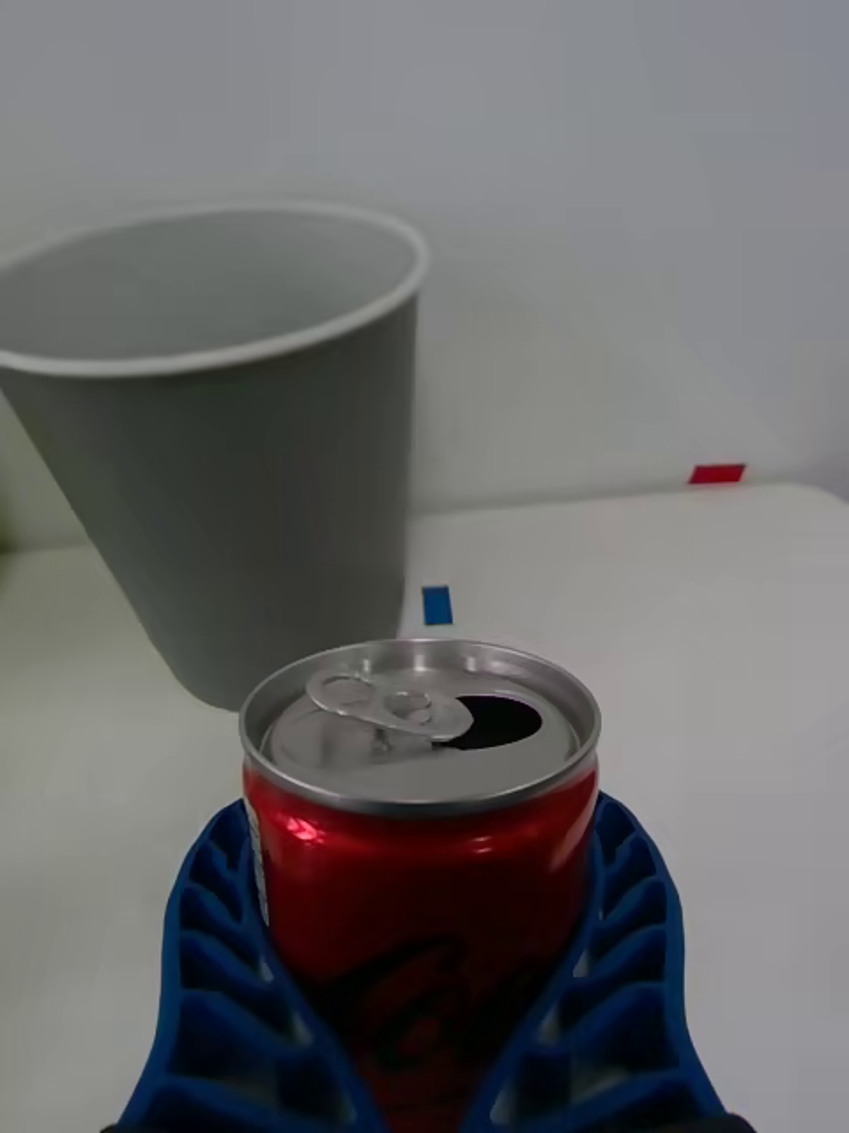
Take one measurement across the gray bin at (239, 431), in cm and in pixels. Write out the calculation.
Actual span ≈ 27.5 cm
Edges: (214, 211), (214, 701)
Span in pixels = 701 - 211 = 490 px
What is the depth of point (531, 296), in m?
0.438
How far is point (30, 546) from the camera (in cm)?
50.8
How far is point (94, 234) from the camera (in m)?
0.361
